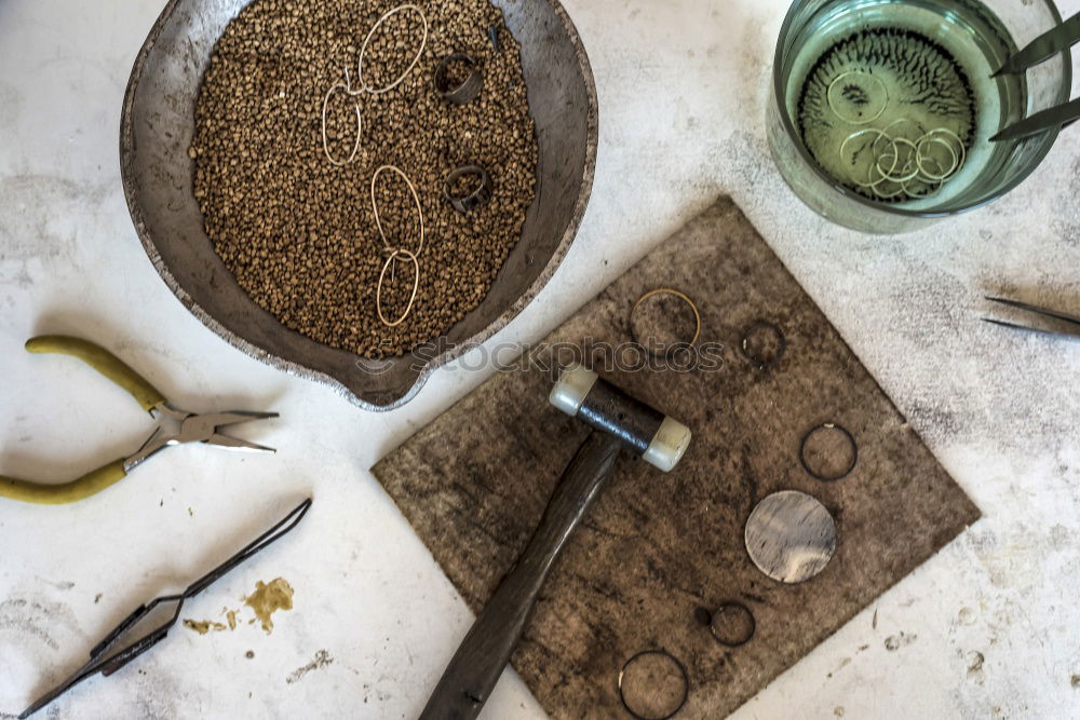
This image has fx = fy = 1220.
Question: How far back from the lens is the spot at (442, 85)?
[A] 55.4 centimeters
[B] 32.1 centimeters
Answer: A

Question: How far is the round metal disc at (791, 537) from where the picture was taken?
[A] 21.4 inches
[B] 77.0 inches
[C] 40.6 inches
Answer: A

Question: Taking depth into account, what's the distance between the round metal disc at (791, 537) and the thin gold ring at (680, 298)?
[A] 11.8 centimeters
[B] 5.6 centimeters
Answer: A

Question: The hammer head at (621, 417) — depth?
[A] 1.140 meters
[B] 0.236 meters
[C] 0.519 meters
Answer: C

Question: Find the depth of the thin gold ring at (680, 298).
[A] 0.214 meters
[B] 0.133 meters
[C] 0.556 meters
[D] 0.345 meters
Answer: C

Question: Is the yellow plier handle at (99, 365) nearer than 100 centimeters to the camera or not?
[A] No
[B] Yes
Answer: B

